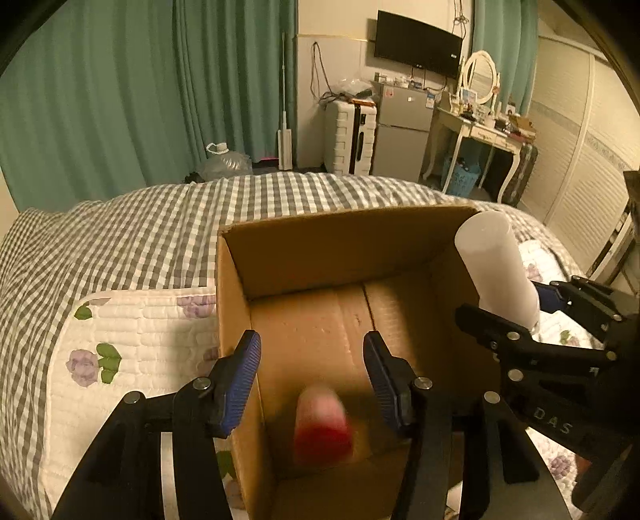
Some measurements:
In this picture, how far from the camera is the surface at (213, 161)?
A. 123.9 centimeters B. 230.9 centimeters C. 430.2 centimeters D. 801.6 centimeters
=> A. 123.9 centimeters
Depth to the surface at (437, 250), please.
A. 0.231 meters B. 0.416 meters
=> A. 0.231 meters
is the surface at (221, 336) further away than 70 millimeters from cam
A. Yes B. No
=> A. Yes
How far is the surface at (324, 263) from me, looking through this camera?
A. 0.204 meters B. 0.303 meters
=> A. 0.204 meters
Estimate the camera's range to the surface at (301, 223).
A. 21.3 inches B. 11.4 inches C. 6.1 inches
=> C. 6.1 inches
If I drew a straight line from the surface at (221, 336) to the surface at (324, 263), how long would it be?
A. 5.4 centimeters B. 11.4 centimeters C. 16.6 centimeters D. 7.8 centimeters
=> B. 11.4 centimeters
